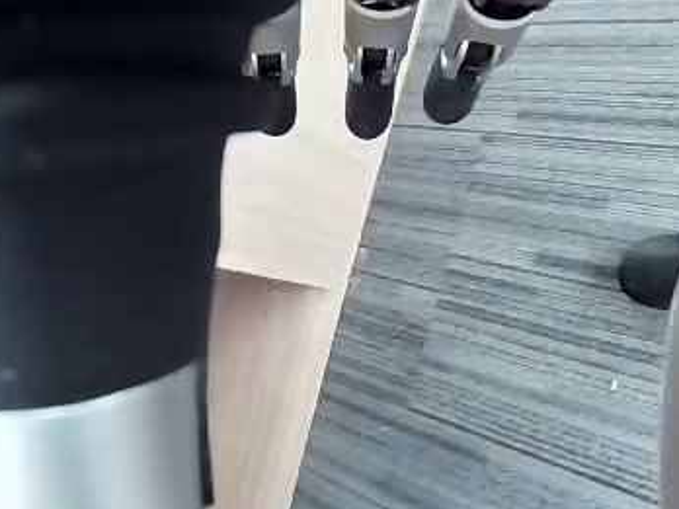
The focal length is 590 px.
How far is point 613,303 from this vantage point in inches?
22.94

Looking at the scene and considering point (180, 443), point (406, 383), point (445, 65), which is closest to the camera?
point (180, 443)

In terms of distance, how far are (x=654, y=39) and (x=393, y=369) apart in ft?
1.39

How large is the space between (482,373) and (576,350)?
0.10 meters

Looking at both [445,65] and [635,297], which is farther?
[635,297]

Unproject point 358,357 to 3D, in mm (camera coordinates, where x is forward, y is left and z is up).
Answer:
(718, -21, -126)

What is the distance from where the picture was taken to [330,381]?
2.407 ft

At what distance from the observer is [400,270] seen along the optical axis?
0.71m

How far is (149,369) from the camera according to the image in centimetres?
5.7

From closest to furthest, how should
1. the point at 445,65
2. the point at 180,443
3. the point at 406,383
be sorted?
the point at 180,443, the point at 445,65, the point at 406,383

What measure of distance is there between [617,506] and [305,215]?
40.8 centimetres

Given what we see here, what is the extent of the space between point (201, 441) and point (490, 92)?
66.8 cm

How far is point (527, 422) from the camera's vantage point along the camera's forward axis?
60.6cm

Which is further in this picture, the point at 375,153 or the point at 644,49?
the point at 375,153

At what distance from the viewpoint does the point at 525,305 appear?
2.049 ft

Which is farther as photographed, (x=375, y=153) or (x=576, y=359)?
(x=375, y=153)

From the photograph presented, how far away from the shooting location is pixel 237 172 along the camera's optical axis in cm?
53.8

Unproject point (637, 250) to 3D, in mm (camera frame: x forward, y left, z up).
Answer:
(572, -272, 3)

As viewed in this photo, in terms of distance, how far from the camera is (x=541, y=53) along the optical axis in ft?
2.15

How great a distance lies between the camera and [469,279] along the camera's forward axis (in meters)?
0.66

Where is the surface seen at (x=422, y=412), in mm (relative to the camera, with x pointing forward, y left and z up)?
(666, -91, -177)

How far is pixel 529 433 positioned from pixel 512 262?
0.17 metres

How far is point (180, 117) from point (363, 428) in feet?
2.25
